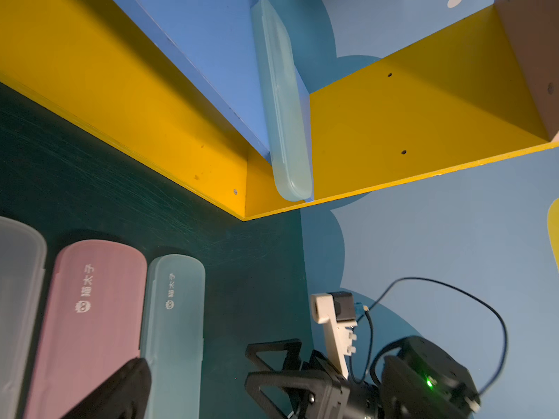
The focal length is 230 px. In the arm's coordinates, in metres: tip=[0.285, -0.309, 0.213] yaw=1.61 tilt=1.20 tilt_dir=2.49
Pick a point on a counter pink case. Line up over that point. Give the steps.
Counter pink case: at (89, 339)
Going straight down, the gripper lands at: (65, 339)
Error right in the image ≈ 0.018 m
Error up in the image ≈ -0.002 m
Image right, in the arm's axes = (cos(yaw), sin(yaw)) = (cos(1.61), sin(1.61)) = (-0.039, 0.999)
Image up, in the arm's axes = (-sin(yaw), cos(yaw)) = (-0.999, -0.039)
Move = error right × image right + error up × image up = 0.018 × (-0.039, 0.999) + (-0.002) × (-0.999, -0.039) = (0.001, 0.018) m
Target = tip + move = (0.285, -0.309) + (0.001, 0.018) = (0.286, -0.291) m
Length of the move = √(0.001² + 0.018²) = 0.018 m
Lined up before the move (within 0.02 m)? 0.018 < 0.02, so yes
